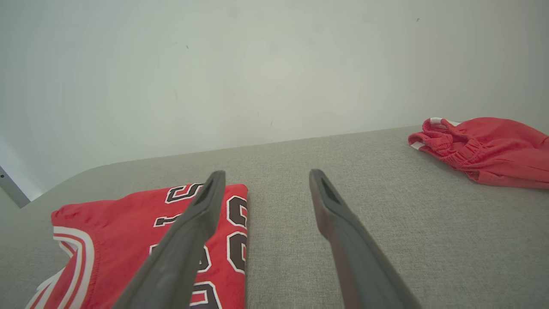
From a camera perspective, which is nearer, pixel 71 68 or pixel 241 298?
pixel 241 298

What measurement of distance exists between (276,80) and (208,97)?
21.0 cm

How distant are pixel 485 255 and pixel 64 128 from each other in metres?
1.133

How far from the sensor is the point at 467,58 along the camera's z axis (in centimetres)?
50.4

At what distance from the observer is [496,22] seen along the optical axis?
46.0 cm

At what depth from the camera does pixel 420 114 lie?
22.74 inches

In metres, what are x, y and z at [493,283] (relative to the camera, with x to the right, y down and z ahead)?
(0.174, 0.090, 0.158)

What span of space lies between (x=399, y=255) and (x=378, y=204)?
0.227ft

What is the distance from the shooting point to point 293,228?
0.781 ft

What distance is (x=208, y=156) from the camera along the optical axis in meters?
0.470

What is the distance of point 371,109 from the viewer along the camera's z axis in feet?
1.930

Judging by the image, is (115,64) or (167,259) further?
(115,64)

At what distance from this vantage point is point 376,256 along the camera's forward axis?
64mm

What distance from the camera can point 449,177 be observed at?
0.267 metres

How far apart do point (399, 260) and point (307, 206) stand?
0.111 metres

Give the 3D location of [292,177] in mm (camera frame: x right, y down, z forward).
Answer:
(27, 10, 325)

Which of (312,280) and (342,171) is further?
(342,171)
